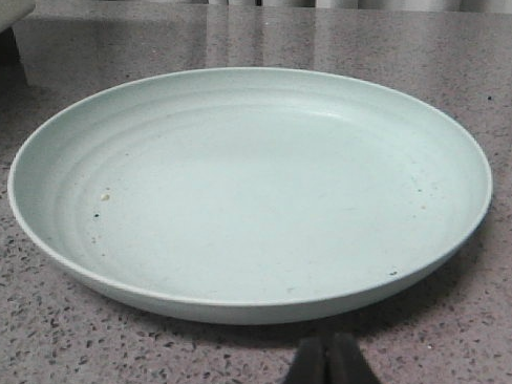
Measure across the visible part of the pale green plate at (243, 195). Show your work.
Actual size ≈ 18.1 cm
Edge pixels: (9, 196), (490, 196)
Size in pixels = 490 - 9 = 481 px
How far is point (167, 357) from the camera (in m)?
0.17
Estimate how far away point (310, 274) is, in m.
0.20
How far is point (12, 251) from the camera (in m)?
0.21
